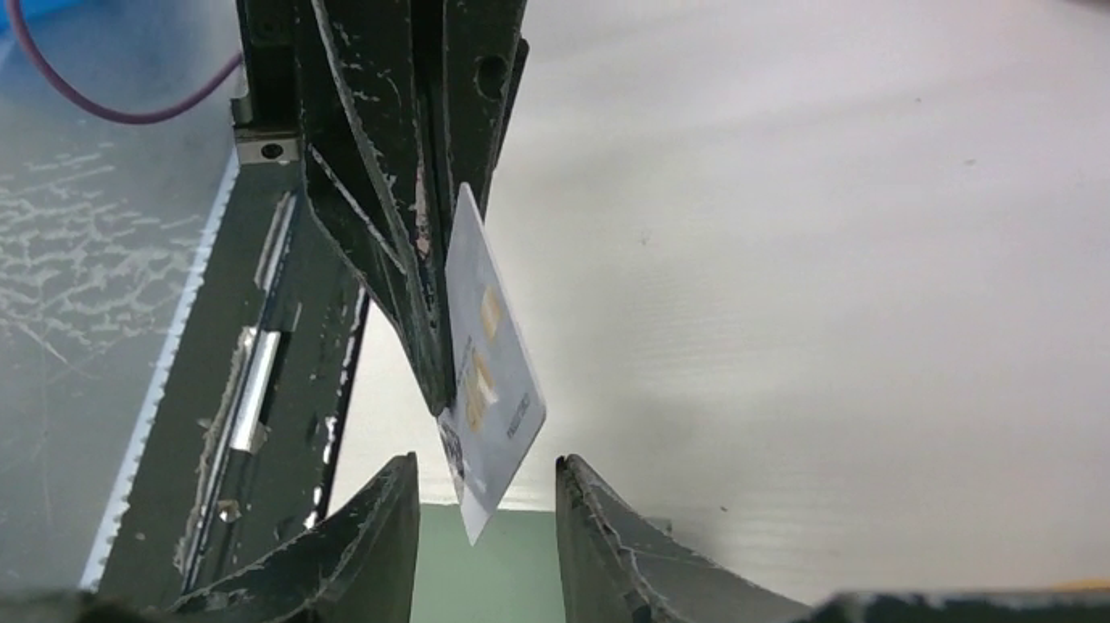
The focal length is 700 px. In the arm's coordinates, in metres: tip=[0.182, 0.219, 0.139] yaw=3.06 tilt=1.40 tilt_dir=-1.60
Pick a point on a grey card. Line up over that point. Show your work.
Grey card: at (493, 417)
Where the gripper would land: (489, 472)
Offset right in the image: about 0.003 m
Offset up in the image: about 0.011 m
Image right, in the arm's axes = (cos(yaw), sin(yaw)) = (cos(3.06), sin(3.06)) = (-0.997, 0.082)
Image up, in the arm's axes = (-sin(yaw), cos(yaw)) = (-0.082, -0.997)
Move = offset right * image right + offset up * image up = 0.003 * (-0.997, 0.082) + 0.011 * (-0.082, -0.997) = (-0.004, -0.011) m
Goal = tip + move = (0.182, 0.219) + (-0.004, -0.011) = (0.178, 0.208) m
Length of the move = sqrt((-0.004)^2 + (-0.011)^2) = 0.012 m
Lined up before the move (within 0.02 m)? 0.012 < 0.02, so yes
